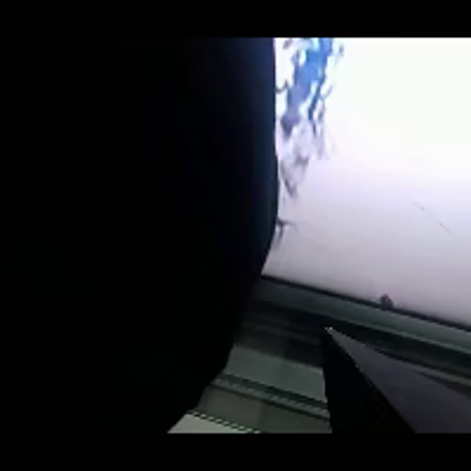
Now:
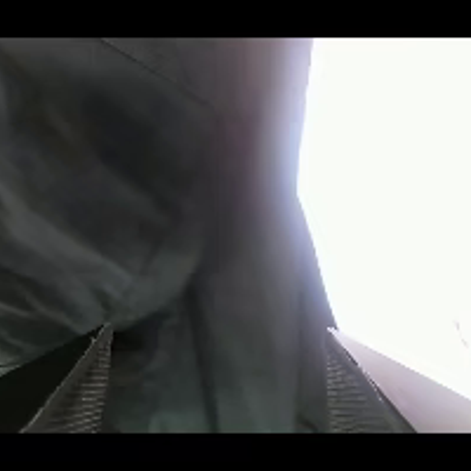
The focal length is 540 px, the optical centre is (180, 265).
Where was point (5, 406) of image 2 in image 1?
on the gripper
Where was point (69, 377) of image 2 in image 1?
on the gripper
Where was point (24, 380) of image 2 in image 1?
on the gripper
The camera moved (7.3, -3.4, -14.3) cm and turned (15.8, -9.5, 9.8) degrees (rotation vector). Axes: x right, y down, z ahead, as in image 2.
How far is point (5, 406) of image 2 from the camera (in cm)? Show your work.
In image 1: it moves with the camera, so can't triangulate
Estimated depth ≈ 11.5 cm
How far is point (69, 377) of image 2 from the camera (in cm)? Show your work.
In image 1: it moves with the camera, so can't triangulate
Estimated depth ≈ 14.2 cm
